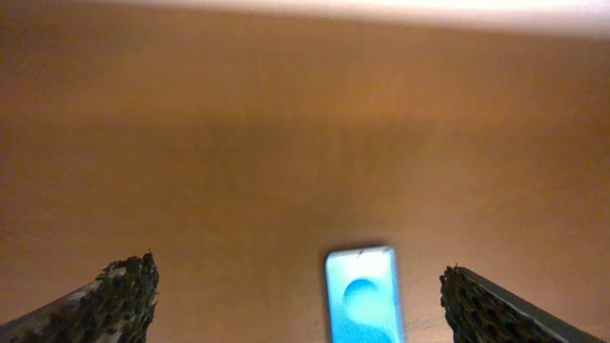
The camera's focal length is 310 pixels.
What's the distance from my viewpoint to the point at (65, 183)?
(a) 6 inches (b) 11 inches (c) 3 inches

b

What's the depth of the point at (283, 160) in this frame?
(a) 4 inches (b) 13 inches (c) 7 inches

b

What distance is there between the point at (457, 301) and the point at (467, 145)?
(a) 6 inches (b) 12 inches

b

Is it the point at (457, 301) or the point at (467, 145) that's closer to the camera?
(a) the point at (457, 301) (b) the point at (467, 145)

a

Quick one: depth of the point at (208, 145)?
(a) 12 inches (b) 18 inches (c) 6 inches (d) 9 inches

a

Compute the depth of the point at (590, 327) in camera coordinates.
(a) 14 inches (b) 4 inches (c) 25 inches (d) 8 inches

a

